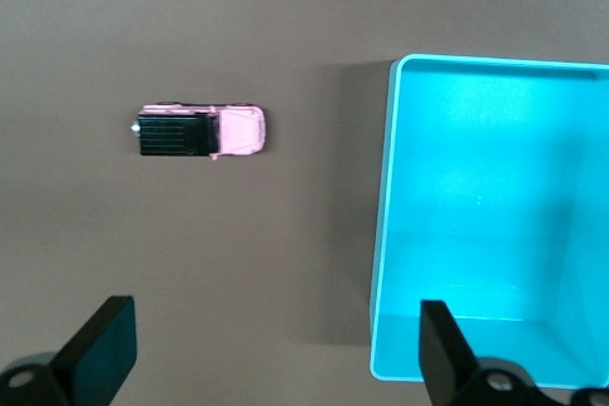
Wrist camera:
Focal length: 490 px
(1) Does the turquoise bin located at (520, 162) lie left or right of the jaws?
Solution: Right
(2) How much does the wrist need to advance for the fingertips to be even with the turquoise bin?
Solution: 13.5 inches
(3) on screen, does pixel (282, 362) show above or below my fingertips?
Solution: Below
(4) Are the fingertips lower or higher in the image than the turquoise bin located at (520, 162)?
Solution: Lower
